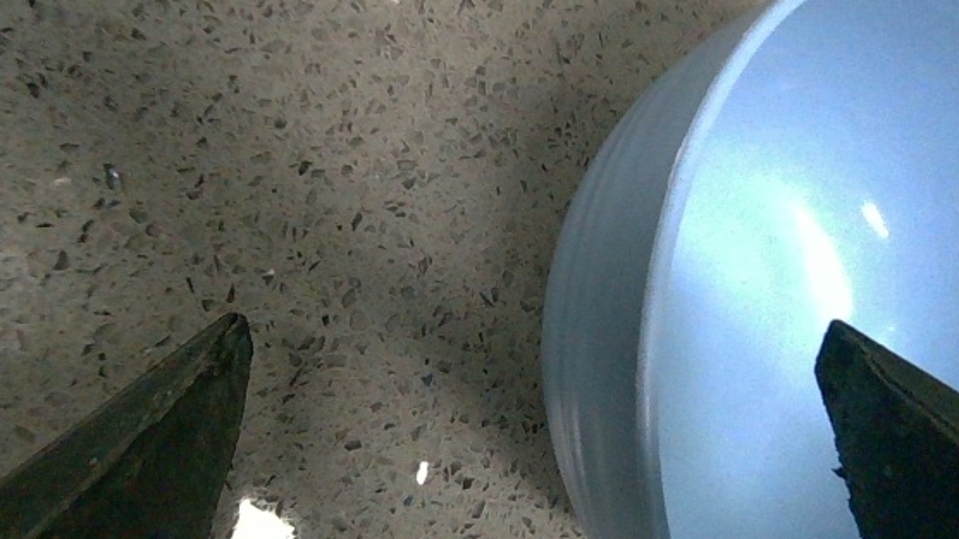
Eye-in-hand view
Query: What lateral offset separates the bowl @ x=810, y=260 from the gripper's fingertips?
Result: 80 millimeters right, more or less.
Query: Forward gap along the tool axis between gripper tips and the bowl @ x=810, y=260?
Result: 69 millimeters in the pointing direction.
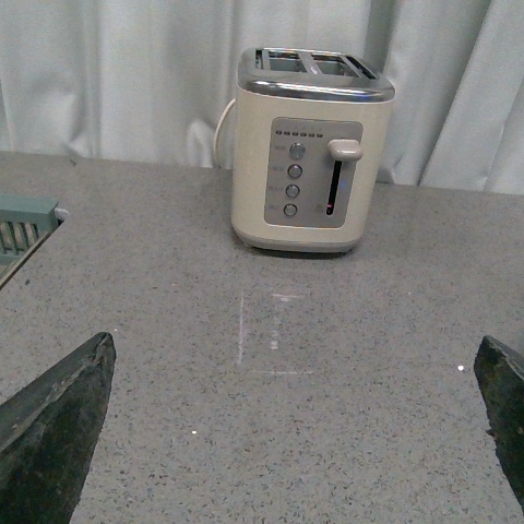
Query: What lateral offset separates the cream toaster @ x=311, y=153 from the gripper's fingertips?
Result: 49 millimeters right, more or less.
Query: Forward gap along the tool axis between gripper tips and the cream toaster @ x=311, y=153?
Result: 340 millimeters in the pointing direction.
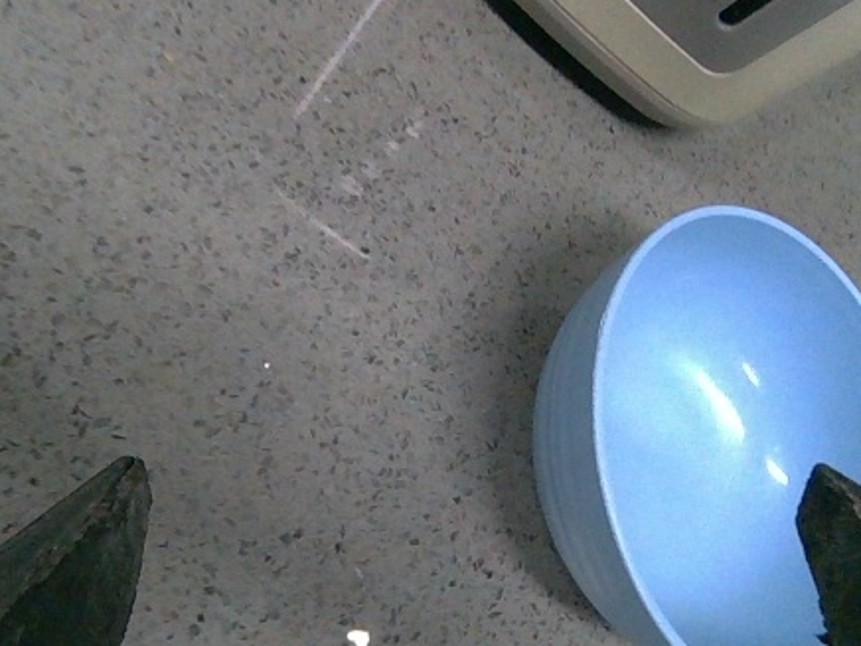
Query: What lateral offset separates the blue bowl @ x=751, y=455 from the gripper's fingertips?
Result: 113 millimeters right, more or less.
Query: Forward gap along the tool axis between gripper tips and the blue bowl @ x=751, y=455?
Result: 137 millimeters in the pointing direction.
